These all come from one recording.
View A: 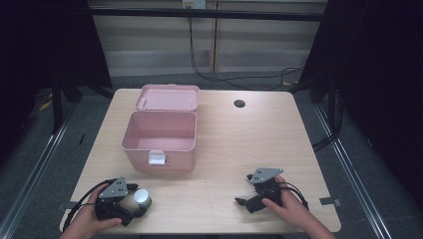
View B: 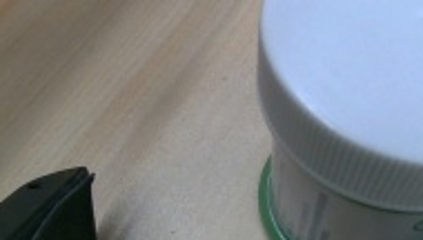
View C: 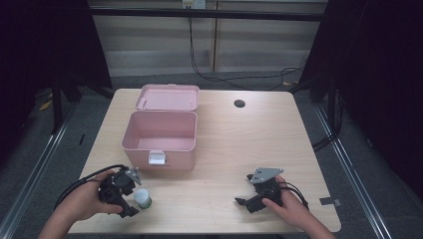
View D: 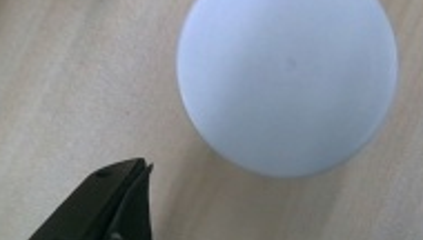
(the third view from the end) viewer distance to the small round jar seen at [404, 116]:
5.2 centimeters.
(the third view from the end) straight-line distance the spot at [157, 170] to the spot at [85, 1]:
5.8 centimeters.
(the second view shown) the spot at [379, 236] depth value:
7.3 centimeters.
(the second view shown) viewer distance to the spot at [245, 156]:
11.2 centimeters.
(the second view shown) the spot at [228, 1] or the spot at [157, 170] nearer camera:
The spot at [157, 170].
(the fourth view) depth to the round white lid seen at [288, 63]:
8.6 centimeters.
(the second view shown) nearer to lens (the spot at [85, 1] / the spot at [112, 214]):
The spot at [112, 214].
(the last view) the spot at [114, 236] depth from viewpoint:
8.0 centimeters.
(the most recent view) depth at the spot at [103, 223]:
7.9 centimeters.
